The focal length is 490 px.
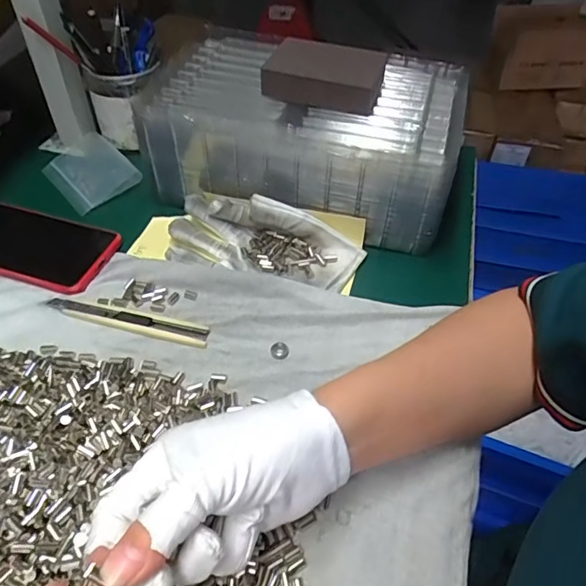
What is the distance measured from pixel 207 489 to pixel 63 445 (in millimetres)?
140

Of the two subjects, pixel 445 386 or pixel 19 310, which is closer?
pixel 445 386

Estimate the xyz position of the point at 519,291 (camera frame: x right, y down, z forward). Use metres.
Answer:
(0.151, -0.001, 0.325)

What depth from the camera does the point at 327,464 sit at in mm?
246

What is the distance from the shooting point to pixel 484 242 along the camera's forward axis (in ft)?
3.734

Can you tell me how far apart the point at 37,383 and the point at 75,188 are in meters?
0.228

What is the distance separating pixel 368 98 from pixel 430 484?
0.291m

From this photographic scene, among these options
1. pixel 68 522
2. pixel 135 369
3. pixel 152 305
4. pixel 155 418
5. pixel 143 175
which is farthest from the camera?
pixel 143 175

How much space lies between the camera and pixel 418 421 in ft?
0.923

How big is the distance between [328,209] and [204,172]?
116 mm

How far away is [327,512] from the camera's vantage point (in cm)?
29.5

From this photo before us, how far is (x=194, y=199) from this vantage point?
1.466 feet

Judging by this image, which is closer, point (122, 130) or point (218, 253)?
point (218, 253)

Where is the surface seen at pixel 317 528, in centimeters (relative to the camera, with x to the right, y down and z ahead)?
(1.5, 13.9, 28.8)

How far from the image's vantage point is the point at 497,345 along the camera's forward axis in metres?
0.304

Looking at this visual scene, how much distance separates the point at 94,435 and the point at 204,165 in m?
0.243

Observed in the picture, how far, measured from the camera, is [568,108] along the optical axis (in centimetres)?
144.7

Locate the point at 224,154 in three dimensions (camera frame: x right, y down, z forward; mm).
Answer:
(-59, -119, 419)

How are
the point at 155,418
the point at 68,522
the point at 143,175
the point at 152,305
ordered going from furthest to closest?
the point at 143,175 > the point at 152,305 > the point at 155,418 > the point at 68,522

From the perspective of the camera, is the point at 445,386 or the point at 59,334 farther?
the point at 59,334

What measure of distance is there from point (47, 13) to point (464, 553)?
1.737 feet

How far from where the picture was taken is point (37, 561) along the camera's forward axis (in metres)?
0.259

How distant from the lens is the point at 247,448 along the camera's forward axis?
226 mm
